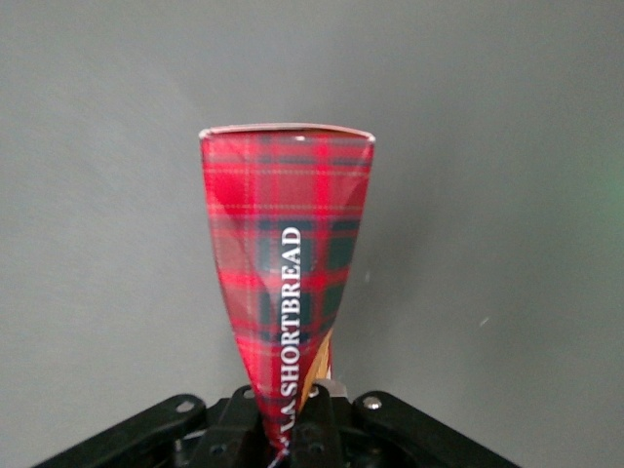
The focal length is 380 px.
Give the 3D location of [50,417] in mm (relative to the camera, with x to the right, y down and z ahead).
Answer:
(-183, 124, 261)

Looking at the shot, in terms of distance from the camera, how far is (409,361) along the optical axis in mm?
315

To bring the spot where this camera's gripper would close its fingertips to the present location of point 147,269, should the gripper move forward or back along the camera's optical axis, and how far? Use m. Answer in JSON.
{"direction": "forward", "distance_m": 0.096}

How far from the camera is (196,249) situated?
26.4 centimetres

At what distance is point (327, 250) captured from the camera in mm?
90

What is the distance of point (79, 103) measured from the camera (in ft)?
0.771

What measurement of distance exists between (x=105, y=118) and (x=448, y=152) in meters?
0.244

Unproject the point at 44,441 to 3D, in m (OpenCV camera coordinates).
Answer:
(-0.188, 0.141, 0.263)

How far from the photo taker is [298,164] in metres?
0.084

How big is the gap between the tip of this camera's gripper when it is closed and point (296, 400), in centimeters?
6.6

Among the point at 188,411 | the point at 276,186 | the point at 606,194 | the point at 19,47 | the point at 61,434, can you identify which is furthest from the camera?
the point at 606,194

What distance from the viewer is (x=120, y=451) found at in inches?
3.56

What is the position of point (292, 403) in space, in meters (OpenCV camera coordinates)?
(-0.006, 0.042, 0.097)

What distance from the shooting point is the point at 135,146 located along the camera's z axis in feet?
0.806

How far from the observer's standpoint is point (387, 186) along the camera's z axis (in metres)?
0.287

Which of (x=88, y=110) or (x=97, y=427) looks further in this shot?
(x=97, y=427)

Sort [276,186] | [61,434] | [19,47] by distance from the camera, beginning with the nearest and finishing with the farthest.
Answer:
[276,186], [19,47], [61,434]

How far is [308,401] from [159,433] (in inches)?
1.62

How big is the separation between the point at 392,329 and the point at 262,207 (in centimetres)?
24.8

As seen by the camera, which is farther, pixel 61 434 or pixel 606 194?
pixel 606 194

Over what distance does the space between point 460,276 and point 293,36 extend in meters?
0.223

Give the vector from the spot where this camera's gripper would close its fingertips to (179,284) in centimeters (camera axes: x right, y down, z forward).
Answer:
(-8.3, -2.1, 10.2)

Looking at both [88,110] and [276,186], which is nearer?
[276,186]

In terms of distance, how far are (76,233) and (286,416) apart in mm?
215

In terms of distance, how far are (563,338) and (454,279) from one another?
0.132 meters

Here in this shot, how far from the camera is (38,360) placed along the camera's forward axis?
253 mm

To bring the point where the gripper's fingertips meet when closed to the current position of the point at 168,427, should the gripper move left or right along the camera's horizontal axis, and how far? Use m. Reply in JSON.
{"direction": "left", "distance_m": 0.027}
